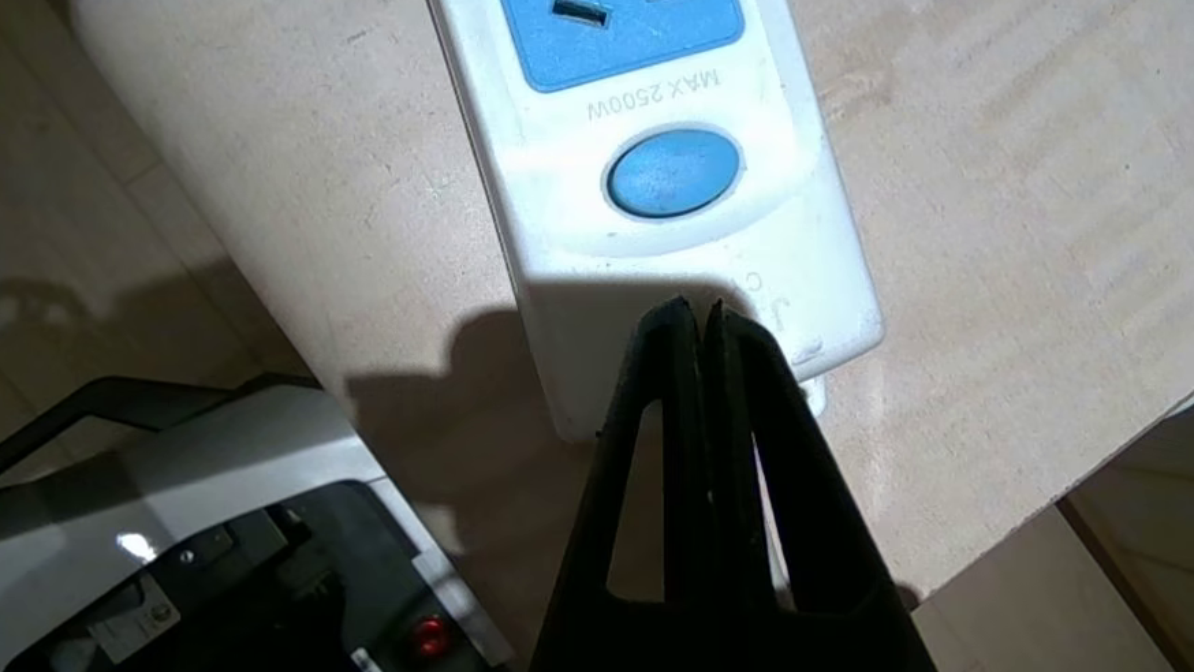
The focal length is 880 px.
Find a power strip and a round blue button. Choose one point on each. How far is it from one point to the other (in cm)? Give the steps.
Power strip: at (614, 23), depth: about 13.2 cm
Round blue button: at (675, 170), depth: about 13.2 cm
Offset across the image: about 2.4 cm
Depth offset = 13.2 - 13.2 = 0.0 cm
Straight-line distance = sqrt(offset across the image^2 + depth offset^2) = sqrt(2.4^2 + 0.0^2) = 2.4 cm
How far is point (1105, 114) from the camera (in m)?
0.18
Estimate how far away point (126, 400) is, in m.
0.65
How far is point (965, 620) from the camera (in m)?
1.03
